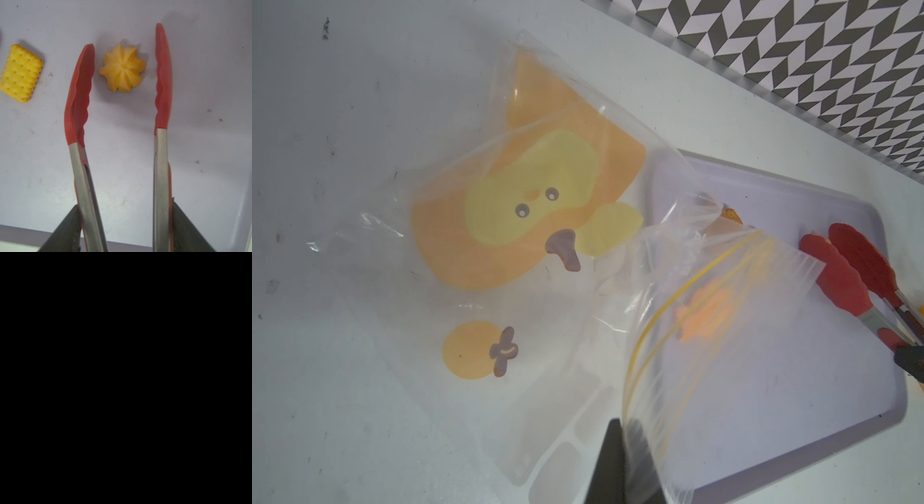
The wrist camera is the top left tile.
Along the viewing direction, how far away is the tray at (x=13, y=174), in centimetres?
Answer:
16.2 centimetres
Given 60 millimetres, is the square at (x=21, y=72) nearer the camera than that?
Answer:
no
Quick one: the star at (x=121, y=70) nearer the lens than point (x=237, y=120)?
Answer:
yes
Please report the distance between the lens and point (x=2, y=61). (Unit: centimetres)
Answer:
14.7 centimetres
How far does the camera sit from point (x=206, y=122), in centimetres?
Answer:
16.0 centimetres
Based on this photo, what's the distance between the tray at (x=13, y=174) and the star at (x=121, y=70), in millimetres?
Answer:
175 millimetres
